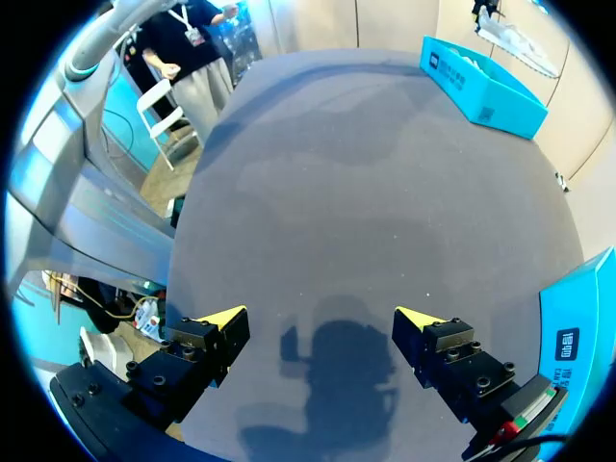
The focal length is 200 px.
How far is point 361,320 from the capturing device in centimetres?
22.4

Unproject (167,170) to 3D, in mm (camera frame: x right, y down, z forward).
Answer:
(-1557, -671, 1541)

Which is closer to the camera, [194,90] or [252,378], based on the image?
[252,378]

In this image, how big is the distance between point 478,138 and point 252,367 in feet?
1.985

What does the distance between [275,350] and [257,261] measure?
0.122 m

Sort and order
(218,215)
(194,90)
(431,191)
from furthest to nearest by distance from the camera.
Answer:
(194,90) > (218,215) > (431,191)

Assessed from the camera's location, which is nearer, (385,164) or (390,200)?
(390,200)

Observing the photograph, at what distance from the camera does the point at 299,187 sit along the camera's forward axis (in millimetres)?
303

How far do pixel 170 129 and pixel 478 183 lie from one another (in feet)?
9.750

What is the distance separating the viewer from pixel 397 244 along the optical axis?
0.830 ft

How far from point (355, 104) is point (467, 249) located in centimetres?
36.8

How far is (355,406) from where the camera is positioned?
18.1 centimetres

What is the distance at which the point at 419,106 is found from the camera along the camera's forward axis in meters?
0.364

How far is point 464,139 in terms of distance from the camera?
1.037 ft

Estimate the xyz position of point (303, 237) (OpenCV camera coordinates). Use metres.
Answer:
(-0.024, 0.000, 0.271)

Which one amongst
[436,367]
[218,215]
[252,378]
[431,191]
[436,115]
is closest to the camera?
[436,367]

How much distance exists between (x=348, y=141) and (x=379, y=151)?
0.058 meters

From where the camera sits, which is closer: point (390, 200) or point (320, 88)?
point (390, 200)

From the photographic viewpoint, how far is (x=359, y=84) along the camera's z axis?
1.366 feet

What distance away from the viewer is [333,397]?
0.189 metres

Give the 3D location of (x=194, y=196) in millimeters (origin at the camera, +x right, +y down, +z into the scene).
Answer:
(-242, -77, 328)

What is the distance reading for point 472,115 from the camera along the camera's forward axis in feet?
1.059

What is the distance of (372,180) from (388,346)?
0.233m
